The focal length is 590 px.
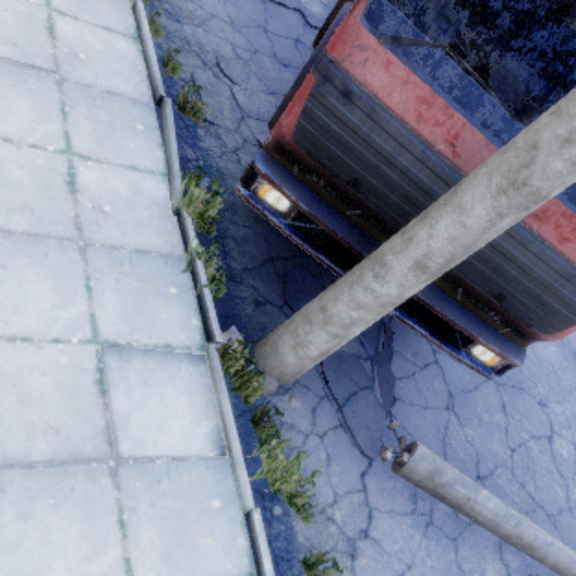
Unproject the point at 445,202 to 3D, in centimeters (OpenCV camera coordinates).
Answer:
(97, -49, 390)

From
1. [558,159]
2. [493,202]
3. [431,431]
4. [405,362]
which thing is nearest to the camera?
[558,159]

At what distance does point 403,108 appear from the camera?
4.29m

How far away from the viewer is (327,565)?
4.58m

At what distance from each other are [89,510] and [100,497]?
0.12 meters

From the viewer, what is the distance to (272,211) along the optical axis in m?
4.98

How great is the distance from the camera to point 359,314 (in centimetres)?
452

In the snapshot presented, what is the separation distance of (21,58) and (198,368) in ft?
11.5

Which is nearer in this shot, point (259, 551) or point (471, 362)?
point (259, 551)

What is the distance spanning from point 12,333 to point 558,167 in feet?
12.3

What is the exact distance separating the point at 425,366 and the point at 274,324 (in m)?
2.01

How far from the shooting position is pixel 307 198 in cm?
487

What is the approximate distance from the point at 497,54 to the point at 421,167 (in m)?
1.94

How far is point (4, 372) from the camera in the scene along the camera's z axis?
13.5ft

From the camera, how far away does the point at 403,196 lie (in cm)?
456

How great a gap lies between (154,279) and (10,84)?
7.49ft

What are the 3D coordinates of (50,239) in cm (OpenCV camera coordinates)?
(-199, -37, 504)

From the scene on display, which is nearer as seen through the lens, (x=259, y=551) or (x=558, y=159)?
(x=558, y=159)

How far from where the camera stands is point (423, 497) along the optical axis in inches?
220

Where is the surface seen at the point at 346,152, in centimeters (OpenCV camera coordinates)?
(40, -92, 451)

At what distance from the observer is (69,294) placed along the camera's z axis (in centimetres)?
481

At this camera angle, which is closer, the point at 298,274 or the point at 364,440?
the point at 364,440

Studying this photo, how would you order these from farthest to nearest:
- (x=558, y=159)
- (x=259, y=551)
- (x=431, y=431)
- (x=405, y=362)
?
(x=405, y=362) → (x=431, y=431) → (x=259, y=551) → (x=558, y=159)
